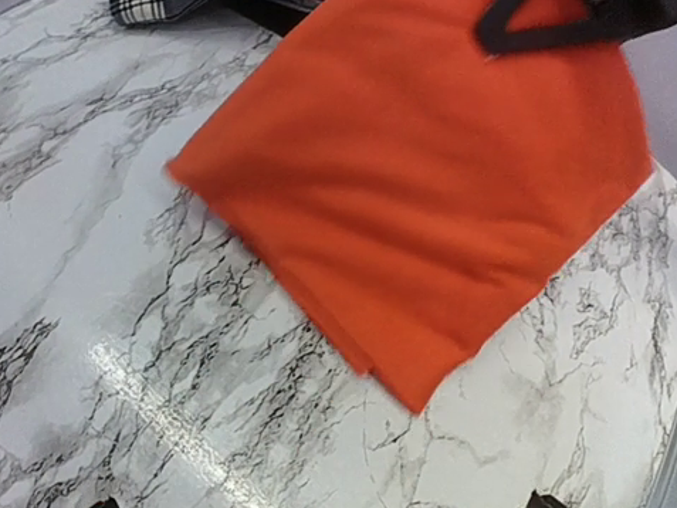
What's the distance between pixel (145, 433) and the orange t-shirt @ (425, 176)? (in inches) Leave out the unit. 7.7
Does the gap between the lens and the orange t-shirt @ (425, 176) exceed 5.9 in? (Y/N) Y
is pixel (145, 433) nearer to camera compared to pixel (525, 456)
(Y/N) Y
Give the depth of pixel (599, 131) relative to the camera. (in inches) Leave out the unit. 8.8
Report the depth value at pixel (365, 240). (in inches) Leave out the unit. 10.3
